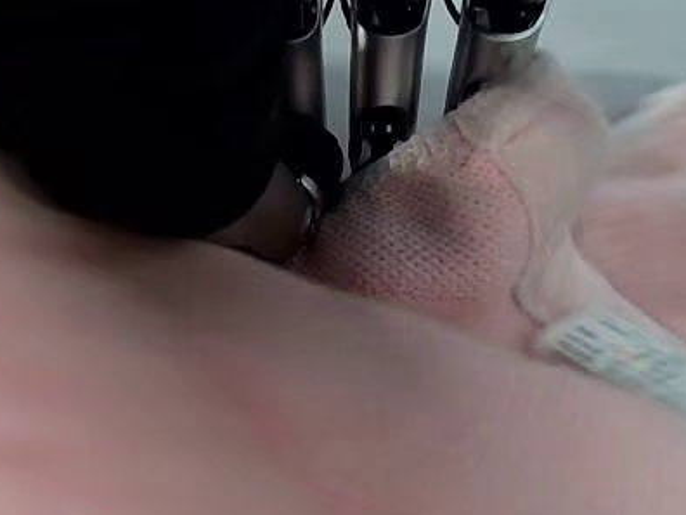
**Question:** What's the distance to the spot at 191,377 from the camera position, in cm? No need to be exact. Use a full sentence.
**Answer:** The depth of the spot at 191,377 is 8 centimeters.

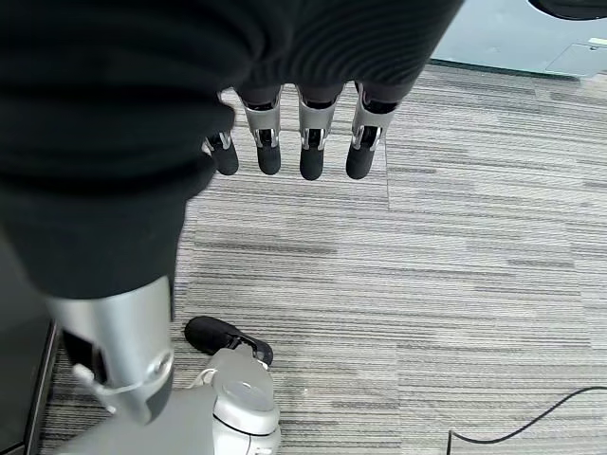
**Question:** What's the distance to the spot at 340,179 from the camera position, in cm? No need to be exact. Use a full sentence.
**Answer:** The depth of the spot at 340,179 is 72 centimeters.

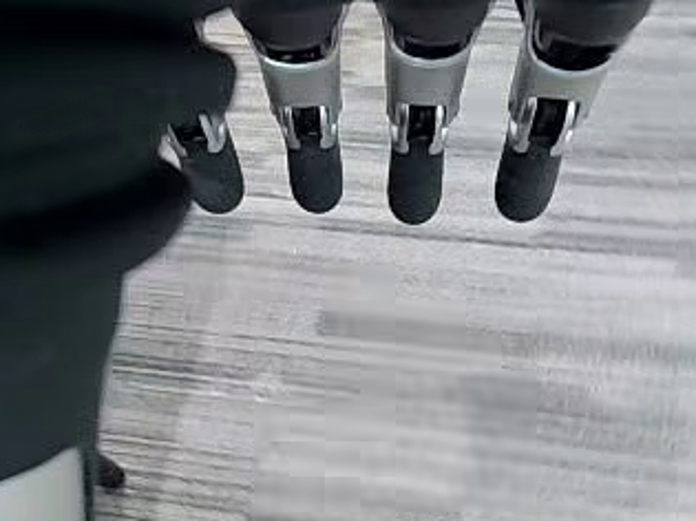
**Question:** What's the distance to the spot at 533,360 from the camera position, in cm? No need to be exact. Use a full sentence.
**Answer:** The depth of the spot at 533,360 is 64 centimeters.

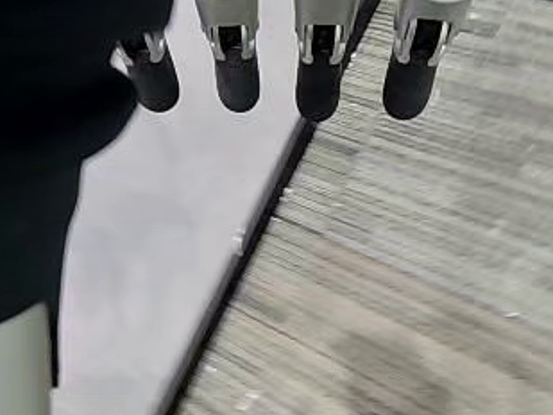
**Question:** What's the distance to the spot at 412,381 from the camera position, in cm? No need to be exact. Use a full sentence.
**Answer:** The depth of the spot at 412,381 is 62 centimeters.

